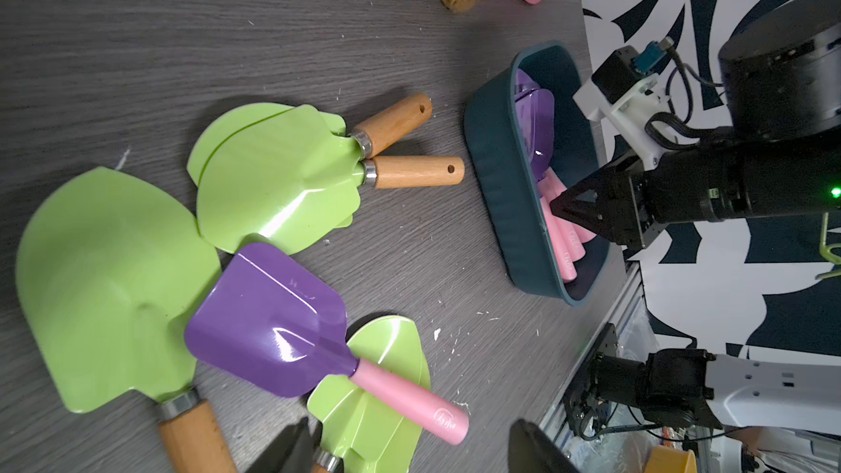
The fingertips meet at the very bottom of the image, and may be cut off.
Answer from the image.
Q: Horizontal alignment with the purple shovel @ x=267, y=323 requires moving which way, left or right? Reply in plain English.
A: Aligning the TCP with the purple shovel @ x=267, y=323 requires a shift to the left.
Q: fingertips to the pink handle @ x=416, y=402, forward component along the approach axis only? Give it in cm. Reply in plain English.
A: Projected onto the approach axis, the distance from the fingertips to the pink handle @ x=416, y=402 comes to 9.8 cm.
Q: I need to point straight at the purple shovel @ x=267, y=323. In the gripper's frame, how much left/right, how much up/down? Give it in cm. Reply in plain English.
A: In the gripper's own frame, pointing the fingers straight at the purple shovel @ x=267, y=323 calls for a shift of 7.9 cm to the left and 2.6 cm down.
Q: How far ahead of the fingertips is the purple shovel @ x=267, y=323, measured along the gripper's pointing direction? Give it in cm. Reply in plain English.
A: The approach-axis offset between the TCP and the purple shovel @ x=267, y=323 is 8.9 cm.
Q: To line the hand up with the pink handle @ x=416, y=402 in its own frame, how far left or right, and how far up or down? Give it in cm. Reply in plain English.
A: To center the pink handle @ x=416, y=402 on the tool axis, the gripper moves 0.9 cm to the right and 9.8 cm down.
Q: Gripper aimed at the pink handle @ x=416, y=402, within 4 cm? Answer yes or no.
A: No
